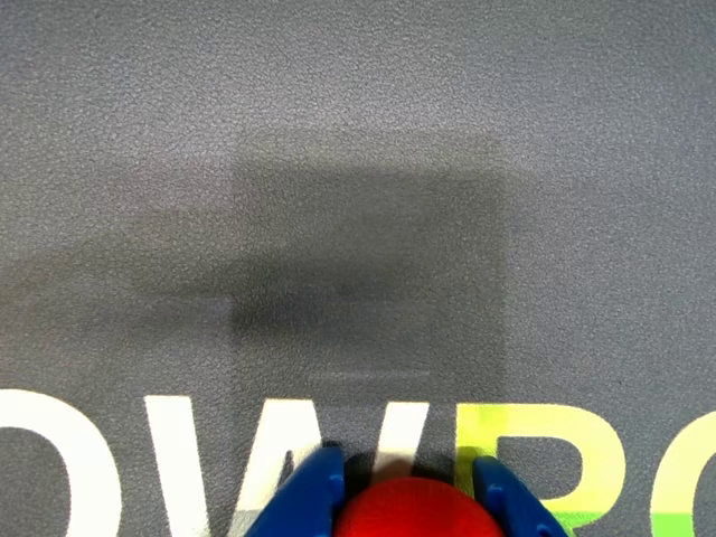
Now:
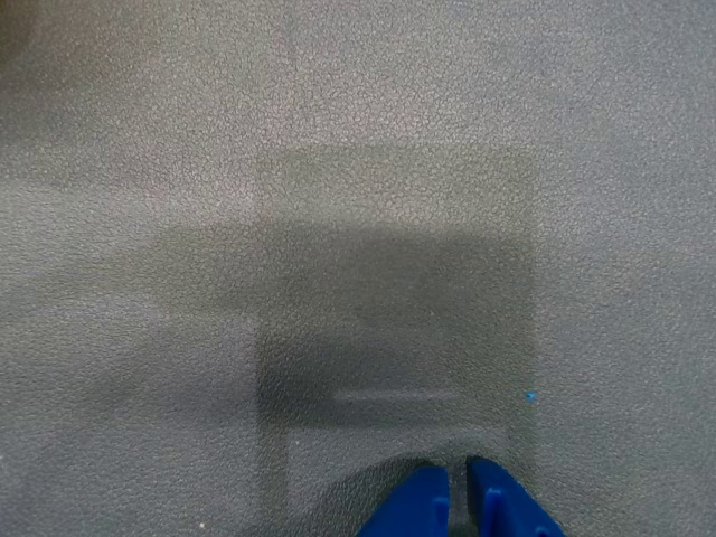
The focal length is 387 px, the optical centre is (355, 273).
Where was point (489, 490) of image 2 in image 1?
on the gripper
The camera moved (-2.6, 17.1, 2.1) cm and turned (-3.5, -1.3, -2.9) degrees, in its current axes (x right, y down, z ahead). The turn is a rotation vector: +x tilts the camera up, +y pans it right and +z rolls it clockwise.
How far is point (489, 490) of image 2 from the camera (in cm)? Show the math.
Same point in image 1: it moves with the camera, so can't triangulate
Estimated depth ≈ 5.7 cm
